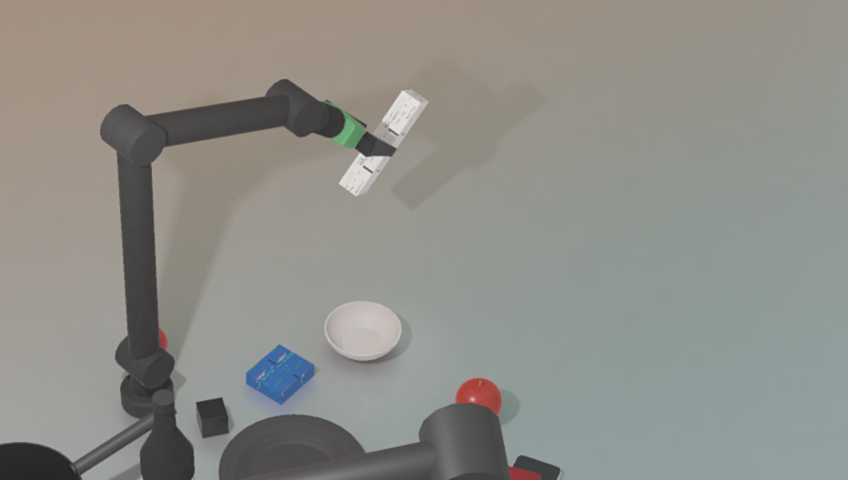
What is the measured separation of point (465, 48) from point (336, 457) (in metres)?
1.064

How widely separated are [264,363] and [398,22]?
3.166 feet

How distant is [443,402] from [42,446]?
638mm

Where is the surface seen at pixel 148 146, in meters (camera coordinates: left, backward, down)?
(0.379, -2.824, -0.129)

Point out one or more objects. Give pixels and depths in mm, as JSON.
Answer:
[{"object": "cube", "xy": [212, 417], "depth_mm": 3127}, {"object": "bowl", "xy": [362, 330], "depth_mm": 3331}]

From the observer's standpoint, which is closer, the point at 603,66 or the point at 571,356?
the point at 571,356

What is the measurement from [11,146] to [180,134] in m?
0.858

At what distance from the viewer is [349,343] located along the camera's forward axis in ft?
10.852

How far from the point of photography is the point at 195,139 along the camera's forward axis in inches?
114.09

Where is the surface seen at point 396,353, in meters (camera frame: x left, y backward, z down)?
(0.044, -3.302, 0.182)

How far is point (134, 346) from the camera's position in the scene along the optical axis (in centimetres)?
309.0

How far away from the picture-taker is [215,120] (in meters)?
2.909

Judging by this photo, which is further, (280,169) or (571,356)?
(280,169)

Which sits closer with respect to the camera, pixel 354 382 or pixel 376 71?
pixel 354 382

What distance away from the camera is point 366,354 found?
3291 mm

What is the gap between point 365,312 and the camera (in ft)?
10.950

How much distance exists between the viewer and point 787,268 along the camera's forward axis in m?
3.490

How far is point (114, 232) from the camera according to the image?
137.08 inches
